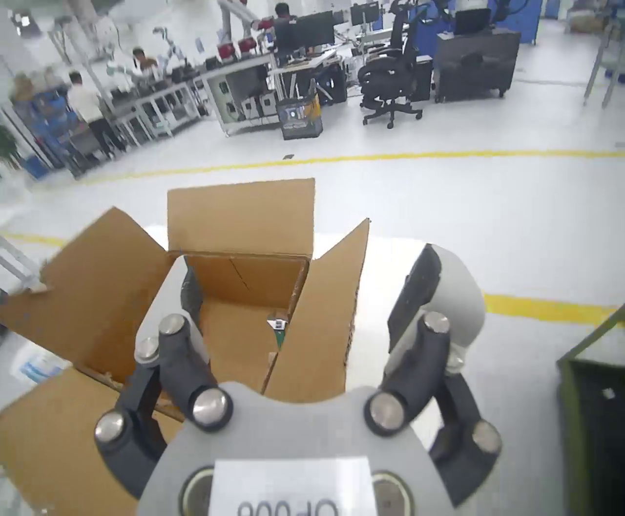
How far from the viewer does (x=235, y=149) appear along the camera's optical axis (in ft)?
10.518

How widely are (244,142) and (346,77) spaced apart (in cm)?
202.9

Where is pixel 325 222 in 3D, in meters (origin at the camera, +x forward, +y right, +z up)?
(1.702, 0.186, 0.215)

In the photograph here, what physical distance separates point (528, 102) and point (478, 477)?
3690mm

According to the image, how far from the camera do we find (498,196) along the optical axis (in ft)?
4.696

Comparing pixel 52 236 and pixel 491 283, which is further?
pixel 52 236

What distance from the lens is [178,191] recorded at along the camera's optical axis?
0.450 meters

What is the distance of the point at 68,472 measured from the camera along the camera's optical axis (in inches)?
7.42

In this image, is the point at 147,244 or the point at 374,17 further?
the point at 374,17

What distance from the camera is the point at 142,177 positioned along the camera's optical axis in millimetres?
3226

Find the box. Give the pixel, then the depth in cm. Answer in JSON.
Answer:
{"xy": [245, 274], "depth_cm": 44.9}

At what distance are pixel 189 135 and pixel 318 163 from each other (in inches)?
126.52

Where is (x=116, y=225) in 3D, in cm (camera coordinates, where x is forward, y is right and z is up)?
(39.9, -31.4, 4.8)

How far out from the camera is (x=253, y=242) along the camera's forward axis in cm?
41.2

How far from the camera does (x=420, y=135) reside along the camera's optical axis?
7.457ft

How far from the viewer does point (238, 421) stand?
5.6cm

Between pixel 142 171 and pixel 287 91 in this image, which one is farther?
pixel 142 171

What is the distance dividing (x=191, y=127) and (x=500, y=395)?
18.699 feet
